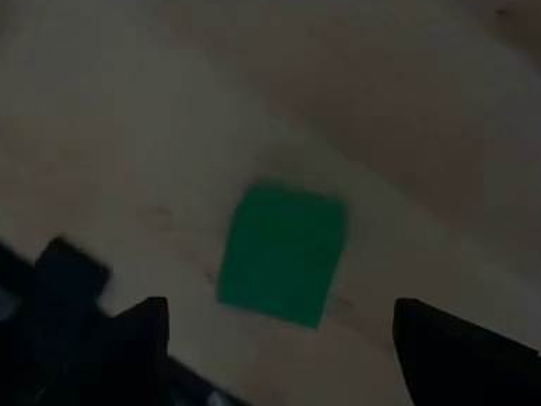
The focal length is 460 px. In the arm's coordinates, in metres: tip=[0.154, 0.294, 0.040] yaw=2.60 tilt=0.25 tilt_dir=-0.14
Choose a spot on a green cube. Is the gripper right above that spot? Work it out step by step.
Green cube: pixel (288, 227)
Going straight down, the gripper lands at: (291, 291)
Error right in the image: about -0.002 m
Error up in the image: about 0.016 m
Image right, in the arm's axes = (cos(yaw), sin(yaw)) = (cos(2.60), sin(2.60)) = (-0.857, 0.516)
Image up, in the arm's axes = (-sin(yaw), cos(yaw)) = (-0.516, -0.857)
Move = error right * image right + error up * image up = -0.002 * (-0.857, 0.516) + 0.016 * (-0.516, -0.857) = (-0.007, -0.015) m
New position = tip + move = (0.154, 0.294) + (-0.007, -0.015) = (0.147, 0.279) m
Distance to move = sqrt((-0.007)^2 + (-0.015)^2) = 0.017 m
Lined up (within 0.02 m)? 0.017 < 0.02, so yes
